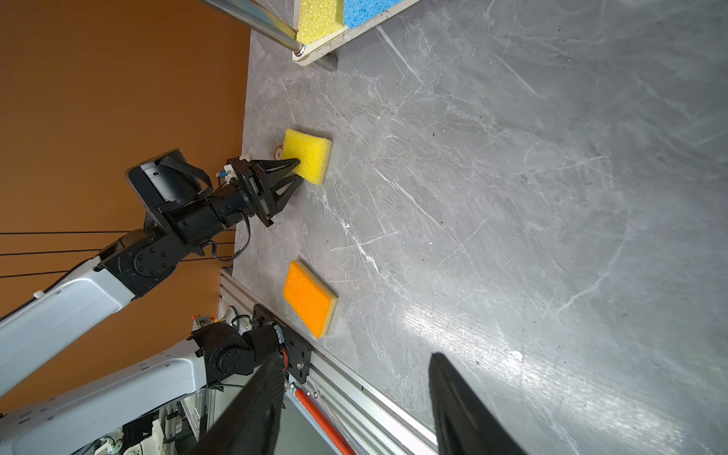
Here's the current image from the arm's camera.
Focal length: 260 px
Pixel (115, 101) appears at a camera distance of 20 in.
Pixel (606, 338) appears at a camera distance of 8 in.
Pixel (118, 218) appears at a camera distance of 22 in.
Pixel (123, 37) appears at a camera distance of 20 in.
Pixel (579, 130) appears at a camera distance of 8 in.
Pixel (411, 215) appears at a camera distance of 13 in.
